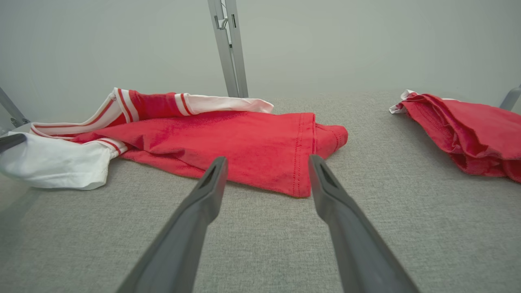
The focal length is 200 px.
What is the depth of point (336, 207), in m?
0.077
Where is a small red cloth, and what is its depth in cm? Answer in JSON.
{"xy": [473, 129], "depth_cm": 18.7}
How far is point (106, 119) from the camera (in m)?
0.261
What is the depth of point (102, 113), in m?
0.256
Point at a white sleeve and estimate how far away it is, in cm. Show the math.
Pixel: (51, 163)
Edge pixels: (54, 187), (60, 139)
Size in pixels = √((60 - 54)² + (187 - 139)²) = 48 px
Actual size ≈ 6.1 cm
Distance from the camera = focal length · actual size / size in pixels = 200 · 6.1 / 48 = 25.4 cm
